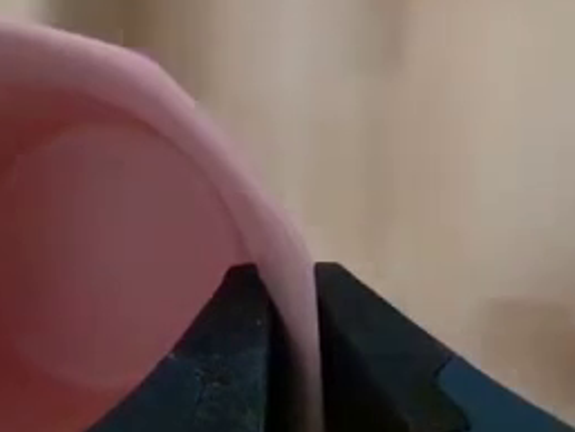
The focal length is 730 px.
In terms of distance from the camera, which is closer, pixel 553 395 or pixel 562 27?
pixel 562 27

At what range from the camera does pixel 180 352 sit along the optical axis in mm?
76

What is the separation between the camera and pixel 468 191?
354 millimetres

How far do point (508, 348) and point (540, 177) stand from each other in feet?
0.275

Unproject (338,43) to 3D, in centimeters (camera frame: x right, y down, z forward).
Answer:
(2.5, -8.4, 35.2)

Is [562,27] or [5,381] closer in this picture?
[5,381]

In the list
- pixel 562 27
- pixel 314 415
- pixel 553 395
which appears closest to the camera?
pixel 314 415

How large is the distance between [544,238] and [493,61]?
0.285 feet

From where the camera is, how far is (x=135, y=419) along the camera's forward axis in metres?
0.062

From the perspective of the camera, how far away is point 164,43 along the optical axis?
365mm

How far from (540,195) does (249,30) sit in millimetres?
161

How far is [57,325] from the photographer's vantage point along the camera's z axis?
16.5 centimetres

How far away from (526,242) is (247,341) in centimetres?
29.9

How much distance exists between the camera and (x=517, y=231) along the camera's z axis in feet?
1.161

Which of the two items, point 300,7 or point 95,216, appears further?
point 300,7

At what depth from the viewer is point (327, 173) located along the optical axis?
14.26 inches

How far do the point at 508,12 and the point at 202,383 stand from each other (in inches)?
12.28

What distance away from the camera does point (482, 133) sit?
0.349 meters

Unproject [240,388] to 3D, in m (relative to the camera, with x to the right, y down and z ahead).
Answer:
(-0.005, 0.016, 0.068)

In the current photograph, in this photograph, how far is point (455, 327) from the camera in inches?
14.38

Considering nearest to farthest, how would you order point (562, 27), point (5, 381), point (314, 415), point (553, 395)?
point (314, 415)
point (5, 381)
point (562, 27)
point (553, 395)

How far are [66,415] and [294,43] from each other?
9.50 inches

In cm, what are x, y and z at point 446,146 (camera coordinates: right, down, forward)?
(7.5, -3.4, 35.2)
